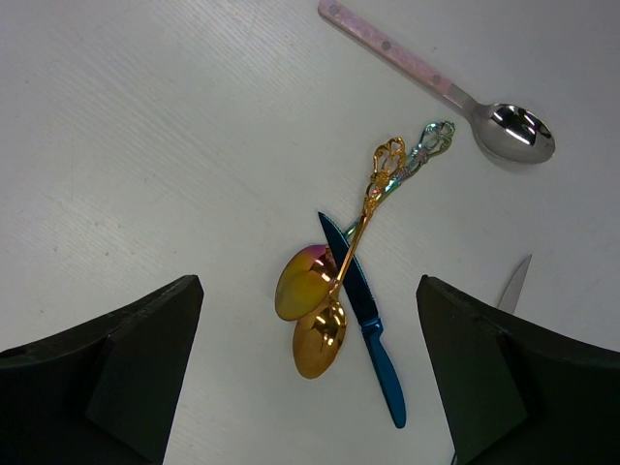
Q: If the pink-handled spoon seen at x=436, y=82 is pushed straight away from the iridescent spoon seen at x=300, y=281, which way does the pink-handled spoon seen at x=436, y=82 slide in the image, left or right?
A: right
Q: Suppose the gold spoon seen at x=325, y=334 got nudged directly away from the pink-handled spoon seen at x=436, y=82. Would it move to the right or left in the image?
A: left
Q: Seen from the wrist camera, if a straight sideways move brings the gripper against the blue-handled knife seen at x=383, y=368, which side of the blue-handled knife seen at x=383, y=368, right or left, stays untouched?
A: right
